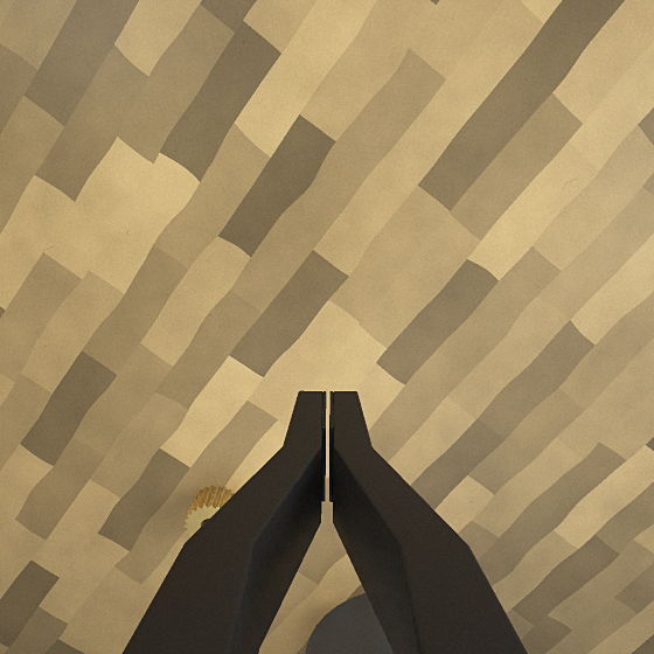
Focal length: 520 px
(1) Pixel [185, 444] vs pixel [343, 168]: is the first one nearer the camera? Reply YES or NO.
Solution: NO.
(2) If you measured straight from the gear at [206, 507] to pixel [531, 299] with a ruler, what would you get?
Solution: I get 176 millimeters.
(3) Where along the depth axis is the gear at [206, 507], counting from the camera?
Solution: The gear at [206, 507] sits about 243 millimeters away.
